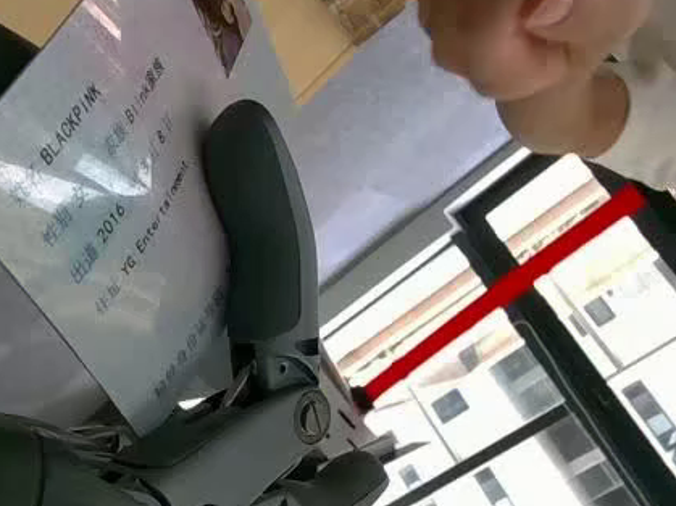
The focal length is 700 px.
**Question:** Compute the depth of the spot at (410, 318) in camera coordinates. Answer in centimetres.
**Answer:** The spot at (410, 318) sits about 412 centimeters away.

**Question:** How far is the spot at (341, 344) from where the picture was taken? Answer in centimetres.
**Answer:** Estimated at 427 centimeters.

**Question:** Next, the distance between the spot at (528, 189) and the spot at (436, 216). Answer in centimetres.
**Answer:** About 54 centimeters apart.

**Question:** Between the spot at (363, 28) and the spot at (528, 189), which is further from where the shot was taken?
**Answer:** The spot at (528, 189).

